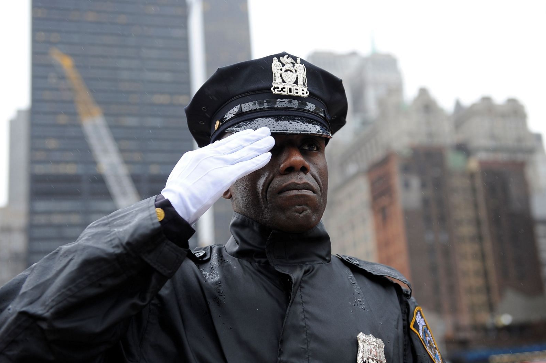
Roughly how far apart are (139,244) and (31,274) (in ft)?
1.15

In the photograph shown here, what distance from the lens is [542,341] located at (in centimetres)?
6239

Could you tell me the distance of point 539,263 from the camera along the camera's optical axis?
258ft

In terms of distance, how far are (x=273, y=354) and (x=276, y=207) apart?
20.6 inches

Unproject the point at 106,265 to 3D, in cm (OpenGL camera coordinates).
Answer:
(-47, -24, -163)

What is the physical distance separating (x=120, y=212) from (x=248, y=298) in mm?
591

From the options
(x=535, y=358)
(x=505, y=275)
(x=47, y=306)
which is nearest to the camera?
(x=47, y=306)

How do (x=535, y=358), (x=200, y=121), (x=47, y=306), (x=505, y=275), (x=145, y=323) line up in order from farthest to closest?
(x=505, y=275) > (x=535, y=358) > (x=200, y=121) > (x=145, y=323) > (x=47, y=306)

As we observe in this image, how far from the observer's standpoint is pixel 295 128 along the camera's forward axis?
221 centimetres

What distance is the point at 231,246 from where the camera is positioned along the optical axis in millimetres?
2316

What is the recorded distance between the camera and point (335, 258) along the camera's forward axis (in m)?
2.48

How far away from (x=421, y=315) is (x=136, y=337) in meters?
1.18

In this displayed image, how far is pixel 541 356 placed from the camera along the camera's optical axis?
38.0 m

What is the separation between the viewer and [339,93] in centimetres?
255

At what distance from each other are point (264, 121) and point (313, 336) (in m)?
0.83

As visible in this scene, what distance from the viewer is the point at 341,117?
2.76 m

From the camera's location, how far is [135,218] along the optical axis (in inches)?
67.0

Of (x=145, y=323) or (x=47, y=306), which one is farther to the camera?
(x=145, y=323)

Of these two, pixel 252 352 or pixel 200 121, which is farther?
pixel 200 121

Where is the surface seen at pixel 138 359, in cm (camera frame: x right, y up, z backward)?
(-42, -56, -182)

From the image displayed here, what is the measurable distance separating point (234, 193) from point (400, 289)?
0.82 meters

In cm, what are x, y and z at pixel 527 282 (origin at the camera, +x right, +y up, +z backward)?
(3522, -1390, -7848)

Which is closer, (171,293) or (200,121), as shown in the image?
(171,293)
